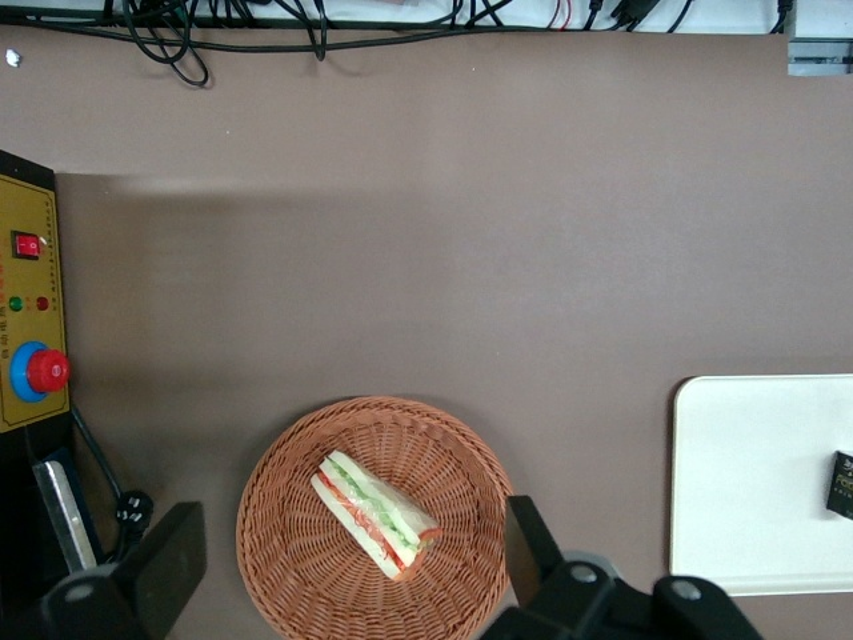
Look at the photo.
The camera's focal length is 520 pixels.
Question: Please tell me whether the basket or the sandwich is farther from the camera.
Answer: The basket.

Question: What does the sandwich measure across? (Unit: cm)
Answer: 5.9 centimetres.

